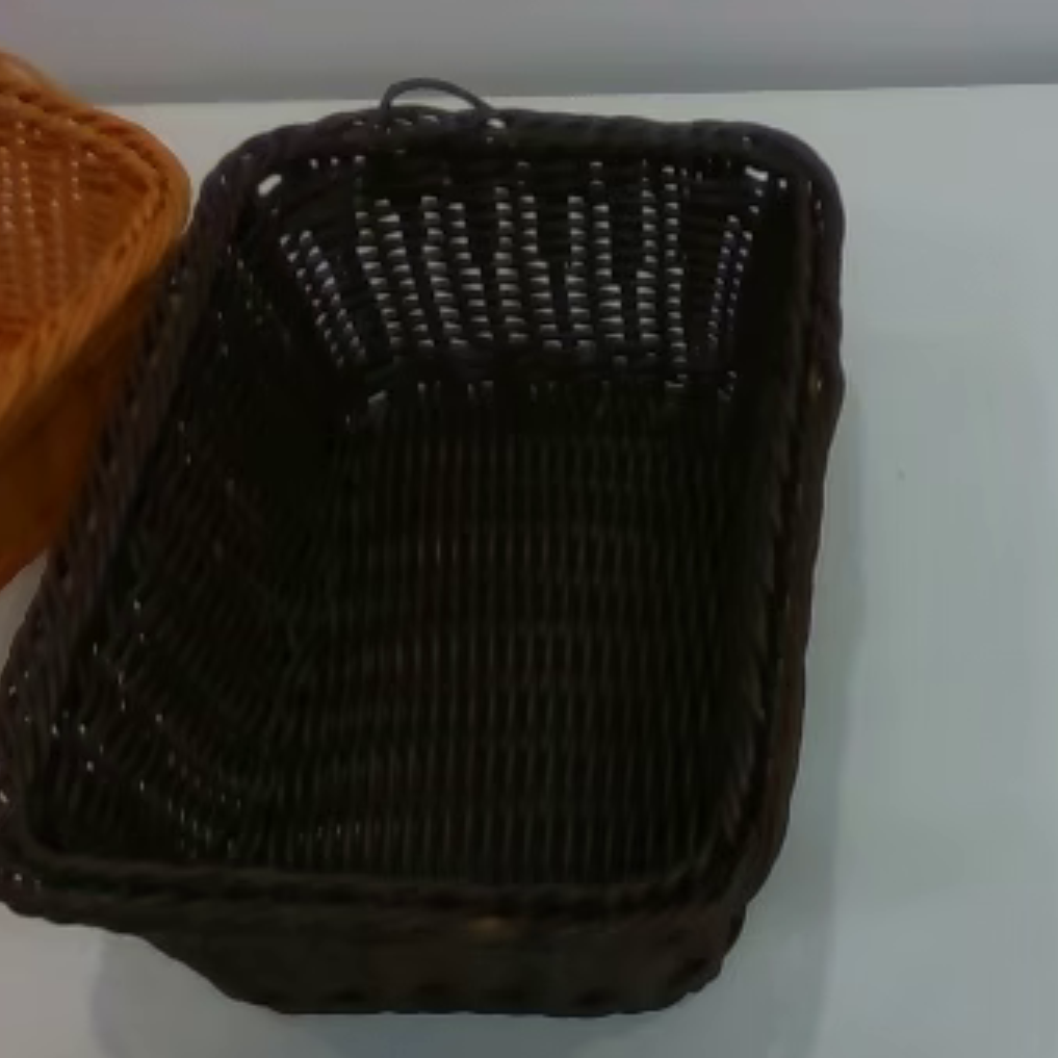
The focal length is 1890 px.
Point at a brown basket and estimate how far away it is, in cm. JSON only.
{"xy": [397, 703], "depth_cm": 59.4}
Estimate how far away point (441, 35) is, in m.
0.82
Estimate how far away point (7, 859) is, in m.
0.46
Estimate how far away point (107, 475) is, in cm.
53.7
